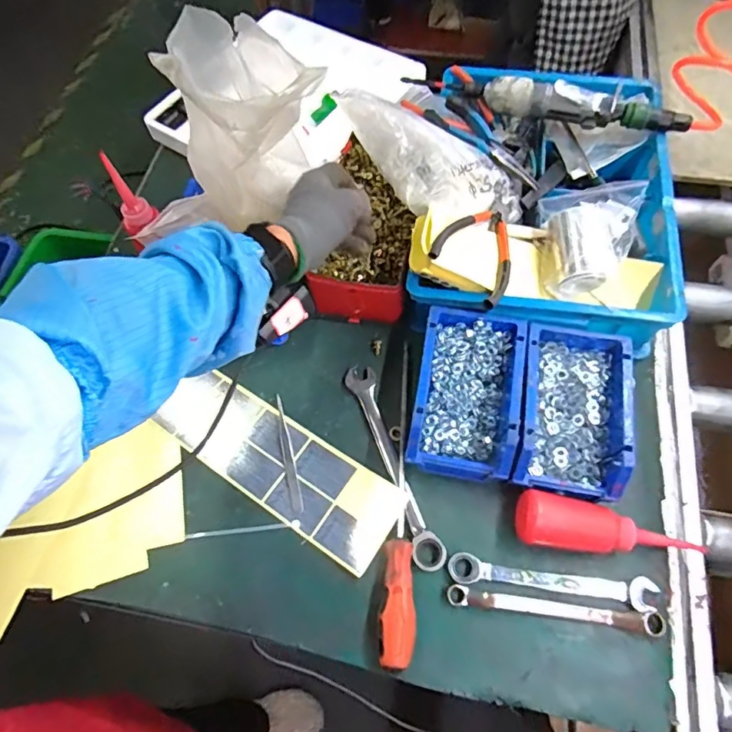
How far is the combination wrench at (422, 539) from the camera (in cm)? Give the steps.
Edges: (355, 366), (436, 572)
Actual size across the line of sight ≈ 22.8 cm
Apparent size = √((436 - 355)² + (572 - 366)²) = 221 px
Focal length ≈ 520 px
Depth = focal length · actual size / apparent size = 520 · 22.8 / 221 = 53.6 cm
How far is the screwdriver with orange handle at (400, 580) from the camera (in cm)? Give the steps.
Edges: (401, 510), (400, 670)
Actual size across the line of sight ≈ 15.3 cm
Apparent size = √((401 - 400)² + (670 - 510)²) = 160 px
Depth = focal length · actual size / apparent size = 520 · 15.3 / 160 = 49.7 cm
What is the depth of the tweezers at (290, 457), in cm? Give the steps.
Edges: (275, 395), (299, 516)
Actual size across the line of sight ≈ 13.0 cm
Apparent size = √((299 - 275)² + (516 - 395)²) = 123 px
Depth = focal length · actual size / apparent size = 520 · 13.0 / 123 = 55.0 cm
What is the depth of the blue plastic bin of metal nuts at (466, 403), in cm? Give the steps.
Edges: (484, 315), (457, 478)
Actual size across the line of sight ≈ 17.1 cm
Apparent size = √((484 - 457)² + (478 - 315)²) = 165 px
Depth = focal length · actual size / apparent size = 520 · 17.1 / 165 = 53.9 cm
